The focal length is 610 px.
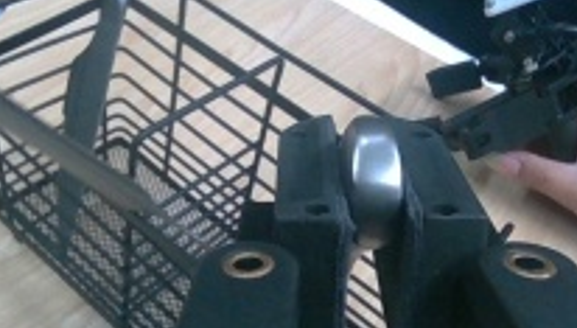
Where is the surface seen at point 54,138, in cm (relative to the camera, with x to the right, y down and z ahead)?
(-5.9, -0.6, 15.5)

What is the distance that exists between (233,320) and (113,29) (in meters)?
0.238

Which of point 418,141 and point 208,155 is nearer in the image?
point 418,141

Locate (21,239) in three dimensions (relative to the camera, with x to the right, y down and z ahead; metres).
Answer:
(-0.141, 0.040, 0.324)

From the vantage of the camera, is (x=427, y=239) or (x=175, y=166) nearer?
(x=427, y=239)

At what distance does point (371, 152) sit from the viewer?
0.090m

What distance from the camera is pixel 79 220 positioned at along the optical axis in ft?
0.983

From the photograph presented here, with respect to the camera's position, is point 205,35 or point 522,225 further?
point 205,35

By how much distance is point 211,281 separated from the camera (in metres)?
0.069

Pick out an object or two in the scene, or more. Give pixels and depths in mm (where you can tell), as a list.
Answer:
- wire basket (163, 192)
- utensil handle (371, 180): 88 mm

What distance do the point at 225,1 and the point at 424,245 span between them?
0.479 meters

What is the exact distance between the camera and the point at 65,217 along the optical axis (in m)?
0.295

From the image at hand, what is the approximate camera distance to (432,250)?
0.258ft

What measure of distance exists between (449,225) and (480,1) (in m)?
1.372

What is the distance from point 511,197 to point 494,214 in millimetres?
24

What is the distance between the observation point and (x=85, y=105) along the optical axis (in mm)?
279

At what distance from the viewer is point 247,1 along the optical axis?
0.533 metres

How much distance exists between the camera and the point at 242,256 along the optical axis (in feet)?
0.241
